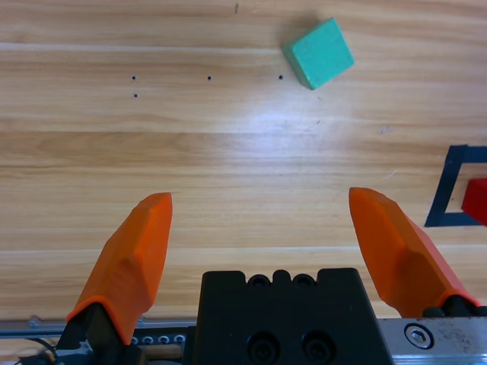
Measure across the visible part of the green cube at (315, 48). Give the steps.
Real span ≈ 4.2 cm
Edges: (305, 32), (334, 77)
Apparent span = sqrt((334 - 305)^2 + (77 - 32)^2) = 54 px
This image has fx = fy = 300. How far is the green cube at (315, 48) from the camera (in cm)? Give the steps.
Distance = focal length * real span / apparent span = 300 * 4.2 / 54 = 23.3 cm
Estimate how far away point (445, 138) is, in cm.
31.5
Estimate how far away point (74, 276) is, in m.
0.361
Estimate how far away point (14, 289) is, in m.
0.365
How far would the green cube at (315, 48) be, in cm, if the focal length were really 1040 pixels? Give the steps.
Distance = focal length * real span / apparent span = 1040 * 4.2 / 54 = 80.9 cm
